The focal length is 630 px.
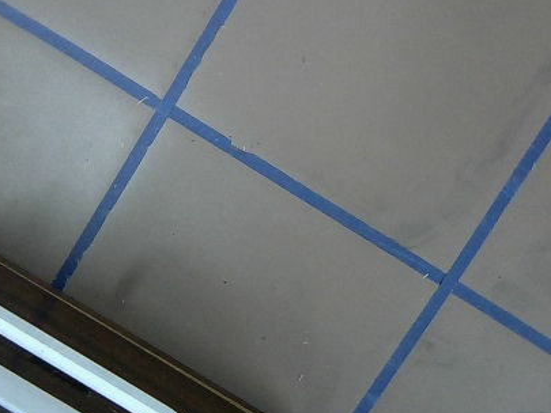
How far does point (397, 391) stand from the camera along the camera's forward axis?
18.41 inches

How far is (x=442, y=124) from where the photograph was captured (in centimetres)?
45.0

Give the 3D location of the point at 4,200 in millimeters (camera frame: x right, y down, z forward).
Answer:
(-202, -5, 469)

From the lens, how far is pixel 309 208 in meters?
0.46

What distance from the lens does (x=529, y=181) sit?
45.1 cm

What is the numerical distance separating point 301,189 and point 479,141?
0.13m

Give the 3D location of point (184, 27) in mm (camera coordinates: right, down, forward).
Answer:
(-65, -128, 453)

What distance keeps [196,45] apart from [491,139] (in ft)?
0.72

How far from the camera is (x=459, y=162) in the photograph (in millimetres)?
452

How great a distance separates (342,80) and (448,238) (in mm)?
137

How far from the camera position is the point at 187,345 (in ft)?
1.55

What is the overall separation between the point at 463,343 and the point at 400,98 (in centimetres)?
18.4

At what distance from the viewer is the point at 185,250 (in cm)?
46.6

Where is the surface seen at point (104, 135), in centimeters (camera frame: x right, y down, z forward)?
(-12.5, -5.2, 46.1)

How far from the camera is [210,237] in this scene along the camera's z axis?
1.523ft

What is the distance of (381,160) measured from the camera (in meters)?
0.45

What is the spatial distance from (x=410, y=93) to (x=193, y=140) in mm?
159

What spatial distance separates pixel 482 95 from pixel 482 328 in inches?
6.60
